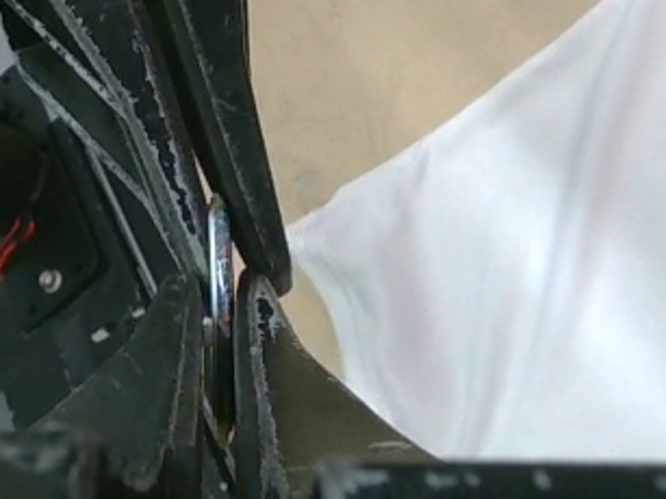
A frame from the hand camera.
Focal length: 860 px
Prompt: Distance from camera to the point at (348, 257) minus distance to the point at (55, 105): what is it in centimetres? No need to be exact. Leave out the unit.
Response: 24

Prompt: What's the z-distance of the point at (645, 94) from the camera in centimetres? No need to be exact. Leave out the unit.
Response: 37

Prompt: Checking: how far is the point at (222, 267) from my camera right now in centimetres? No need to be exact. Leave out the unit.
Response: 14

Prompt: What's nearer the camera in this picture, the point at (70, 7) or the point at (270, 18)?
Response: point at (70, 7)

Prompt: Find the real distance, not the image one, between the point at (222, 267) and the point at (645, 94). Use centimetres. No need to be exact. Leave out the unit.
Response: 28

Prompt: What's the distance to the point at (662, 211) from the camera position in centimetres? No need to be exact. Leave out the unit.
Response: 35

